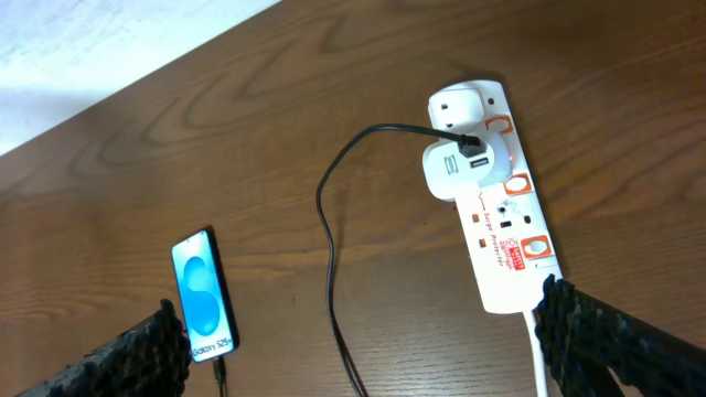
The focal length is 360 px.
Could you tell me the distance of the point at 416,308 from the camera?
1.143 ft

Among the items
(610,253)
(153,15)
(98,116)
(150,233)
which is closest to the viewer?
(610,253)

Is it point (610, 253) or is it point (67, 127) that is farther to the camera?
point (67, 127)

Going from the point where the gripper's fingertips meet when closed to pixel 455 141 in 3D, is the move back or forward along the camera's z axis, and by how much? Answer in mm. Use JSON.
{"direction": "forward", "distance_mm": 197}

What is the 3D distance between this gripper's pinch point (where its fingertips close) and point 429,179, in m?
0.225

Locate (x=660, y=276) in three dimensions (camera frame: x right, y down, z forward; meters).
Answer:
(0.239, 0.061, 0.273)

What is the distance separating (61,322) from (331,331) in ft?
1.686

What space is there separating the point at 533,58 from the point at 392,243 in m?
0.220

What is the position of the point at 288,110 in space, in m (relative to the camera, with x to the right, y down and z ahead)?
(-0.076, -0.106, 0.443)

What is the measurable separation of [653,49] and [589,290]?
8.08 inches

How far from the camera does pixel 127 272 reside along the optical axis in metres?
0.537

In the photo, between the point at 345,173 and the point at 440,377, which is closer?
the point at 440,377

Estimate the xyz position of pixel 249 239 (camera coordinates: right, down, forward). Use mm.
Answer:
(-124, 53, 445)

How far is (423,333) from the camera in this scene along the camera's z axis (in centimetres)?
34.3

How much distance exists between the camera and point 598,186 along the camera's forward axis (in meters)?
0.297

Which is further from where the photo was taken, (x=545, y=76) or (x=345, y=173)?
(x=345, y=173)

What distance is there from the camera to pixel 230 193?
46.8 centimetres

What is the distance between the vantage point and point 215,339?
44.1 centimetres

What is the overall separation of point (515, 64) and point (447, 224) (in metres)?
0.164

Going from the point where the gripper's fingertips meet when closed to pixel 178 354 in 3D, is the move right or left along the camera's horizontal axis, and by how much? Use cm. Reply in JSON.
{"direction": "left", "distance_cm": 4.5}

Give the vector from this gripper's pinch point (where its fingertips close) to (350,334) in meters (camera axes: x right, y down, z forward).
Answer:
(0.001, 0.110, 0.280)

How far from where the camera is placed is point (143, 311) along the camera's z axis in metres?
0.512

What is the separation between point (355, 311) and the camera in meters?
0.375

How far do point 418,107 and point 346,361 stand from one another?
27.5cm

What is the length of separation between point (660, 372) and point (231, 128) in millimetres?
487

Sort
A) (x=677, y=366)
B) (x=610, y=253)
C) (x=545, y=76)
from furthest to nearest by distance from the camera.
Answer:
(x=545, y=76), (x=610, y=253), (x=677, y=366)

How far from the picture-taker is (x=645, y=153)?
286mm
